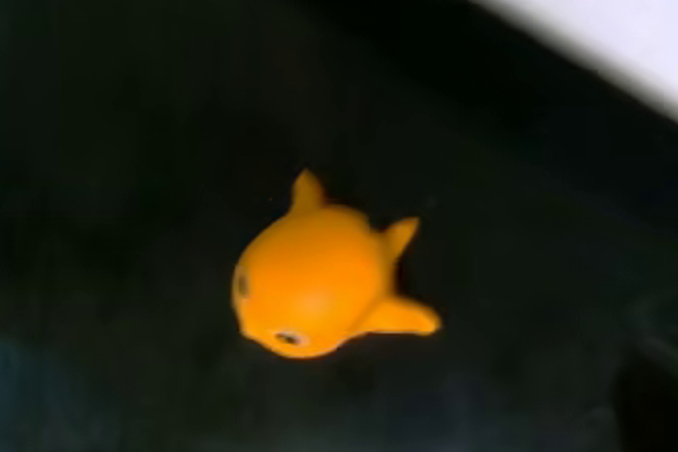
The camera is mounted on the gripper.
Query: How far do I need to slide sideways to line up with the orange toy at (x=321, y=283)?
Result: 1.6 cm to the right
Query: Let me know the depth of the orange toy at (x=321, y=283).
Result: around 27.7 cm
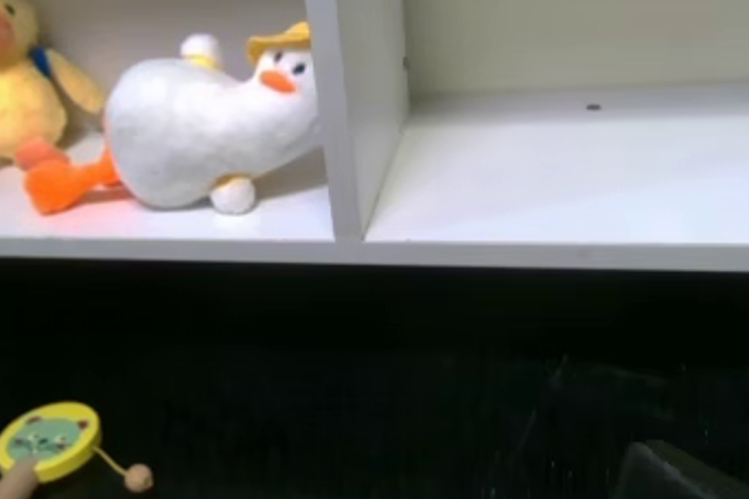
Query: How far do I need to slide sideways to line up with the rattle at (x=44, y=456)?
Result: 12.0 cm to the left
Query: Let me know the depth of the rattle at (x=44, y=456).
Result: around 33.7 cm
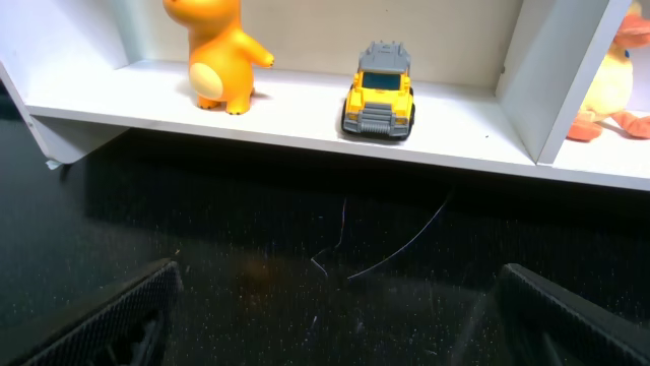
Query: How far do I need to slide sideways to line up with the yellow truck at (x=381, y=92)?
Result: 3.8 cm to the right
Query: Let me know the depth of the yellow truck at (x=381, y=92).
Result: around 26.9 cm
